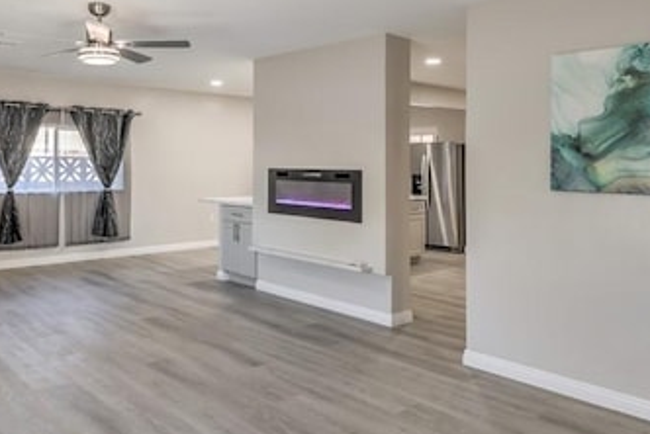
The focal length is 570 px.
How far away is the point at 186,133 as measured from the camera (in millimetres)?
9598

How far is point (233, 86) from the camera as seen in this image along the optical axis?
29.2 feet

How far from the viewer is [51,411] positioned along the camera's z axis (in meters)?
3.36

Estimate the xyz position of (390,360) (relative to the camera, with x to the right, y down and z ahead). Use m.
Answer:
(0.49, 1.07, 4.19)

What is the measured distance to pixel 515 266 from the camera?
376 centimetres

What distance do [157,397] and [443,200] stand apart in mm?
6555

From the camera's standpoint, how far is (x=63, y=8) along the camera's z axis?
443 centimetres

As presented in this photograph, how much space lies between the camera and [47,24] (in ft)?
16.2

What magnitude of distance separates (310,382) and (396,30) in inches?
117

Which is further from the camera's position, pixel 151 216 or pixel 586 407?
pixel 151 216

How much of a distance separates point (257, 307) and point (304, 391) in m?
2.22

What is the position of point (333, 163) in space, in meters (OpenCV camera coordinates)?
(0.10, -0.51, 5.44)

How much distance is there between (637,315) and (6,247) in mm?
7672

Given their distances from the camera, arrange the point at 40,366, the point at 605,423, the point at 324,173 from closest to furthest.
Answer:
the point at 605,423 < the point at 40,366 < the point at 324,173

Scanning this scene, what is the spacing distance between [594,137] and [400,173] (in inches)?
78.6

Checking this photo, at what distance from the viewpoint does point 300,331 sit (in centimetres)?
495

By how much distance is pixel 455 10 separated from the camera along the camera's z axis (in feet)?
13.7

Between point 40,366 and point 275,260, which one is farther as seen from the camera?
point 275,260

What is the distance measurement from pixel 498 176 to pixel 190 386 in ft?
8.10

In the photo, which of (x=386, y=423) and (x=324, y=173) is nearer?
(x=386, y=423)

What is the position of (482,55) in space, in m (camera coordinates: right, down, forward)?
(1.10, -1.12, 3.92)

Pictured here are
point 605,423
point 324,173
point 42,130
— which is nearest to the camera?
point 605,423

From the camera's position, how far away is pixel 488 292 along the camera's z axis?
3922 mm
